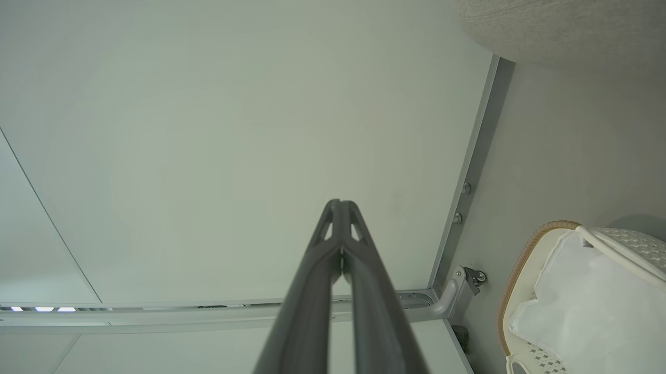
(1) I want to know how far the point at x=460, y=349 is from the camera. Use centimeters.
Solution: About 71.5 centimeters from the camera.
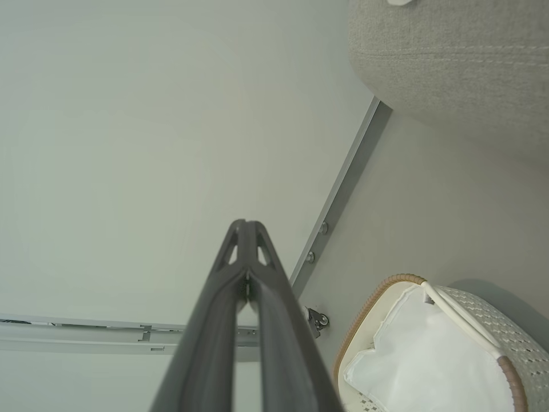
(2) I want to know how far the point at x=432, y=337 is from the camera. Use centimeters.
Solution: About 46.6 centimeters from the camera.
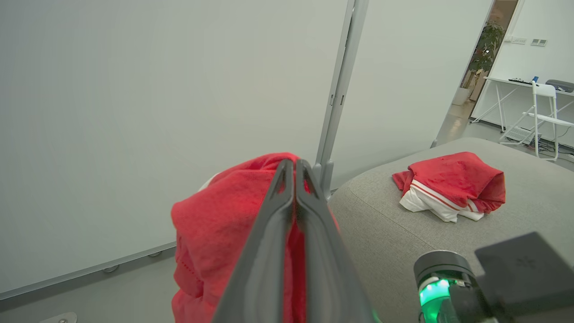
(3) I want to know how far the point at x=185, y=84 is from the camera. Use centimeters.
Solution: About 46.1 centimeters from the camera.
